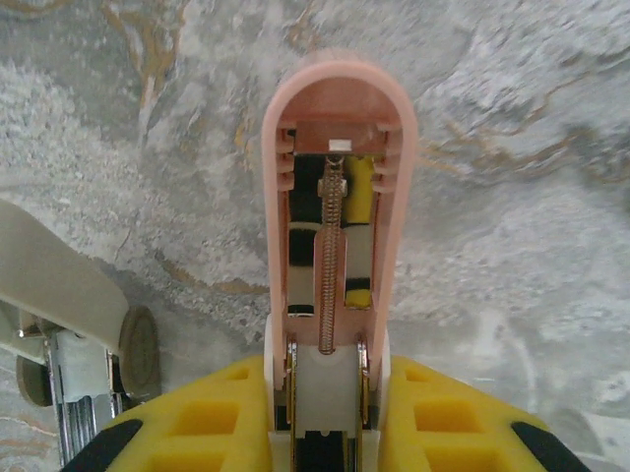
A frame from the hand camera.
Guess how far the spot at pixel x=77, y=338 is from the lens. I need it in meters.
0.101 m
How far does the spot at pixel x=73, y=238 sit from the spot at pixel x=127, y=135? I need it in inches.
1.5 in
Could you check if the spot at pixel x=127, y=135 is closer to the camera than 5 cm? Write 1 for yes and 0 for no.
0
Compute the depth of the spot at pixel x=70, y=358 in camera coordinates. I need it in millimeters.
100 mm
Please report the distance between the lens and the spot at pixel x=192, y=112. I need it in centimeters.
12.6 cm
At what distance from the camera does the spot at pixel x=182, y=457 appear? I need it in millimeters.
58 mm
